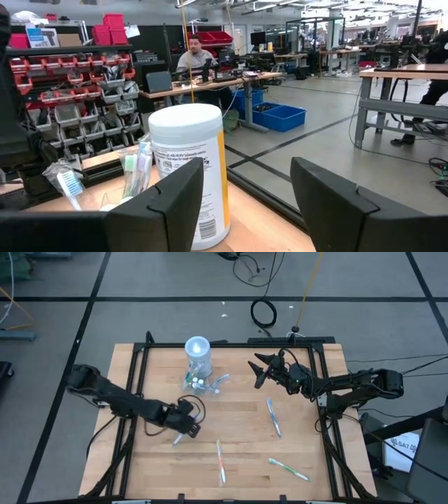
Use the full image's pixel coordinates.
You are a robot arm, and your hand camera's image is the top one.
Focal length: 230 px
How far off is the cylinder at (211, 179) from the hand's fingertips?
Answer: 21.8 centimetres
